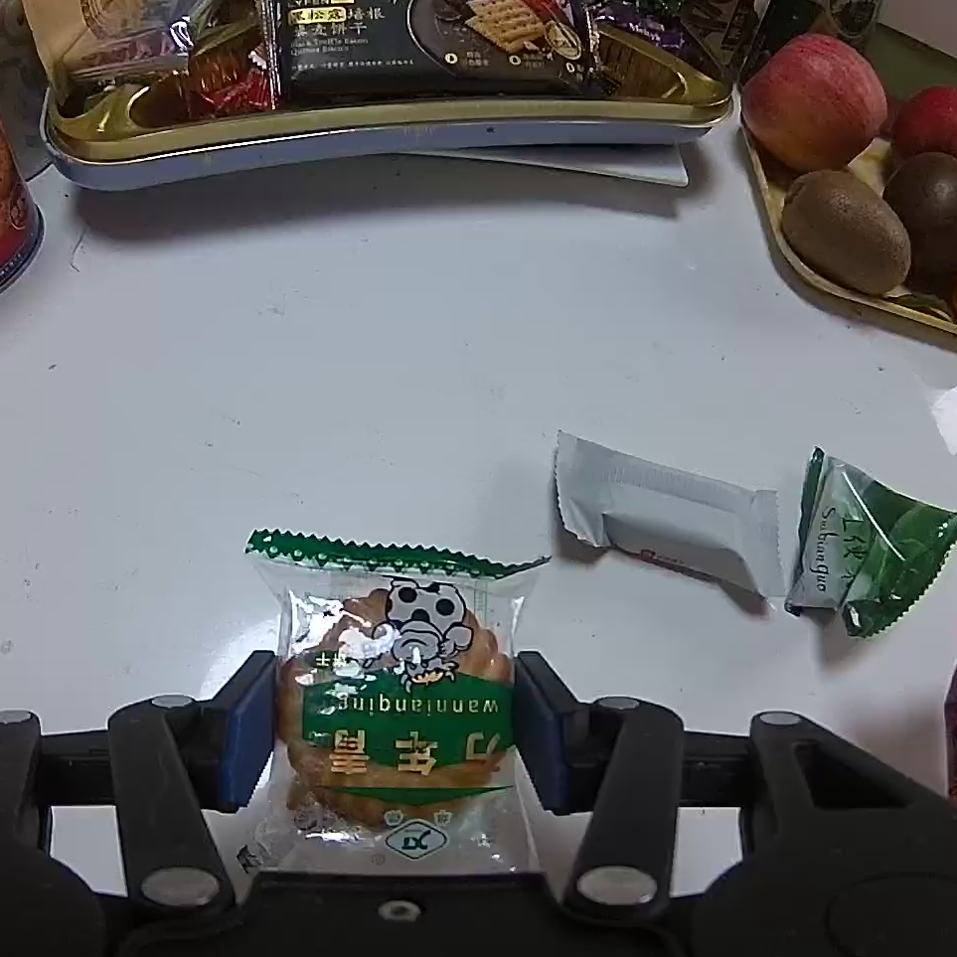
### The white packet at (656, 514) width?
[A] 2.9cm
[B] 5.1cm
[A] 2.9cm

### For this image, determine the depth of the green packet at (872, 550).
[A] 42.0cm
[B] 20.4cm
[B] 20.4cm

